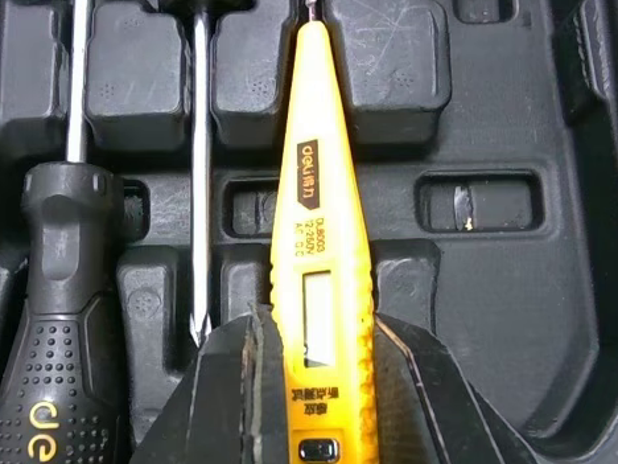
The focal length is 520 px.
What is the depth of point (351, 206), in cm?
10.0
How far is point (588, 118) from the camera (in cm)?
10.6
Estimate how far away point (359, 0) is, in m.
0.105
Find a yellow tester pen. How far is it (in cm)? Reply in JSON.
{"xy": [320, 280], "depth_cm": 9.7}
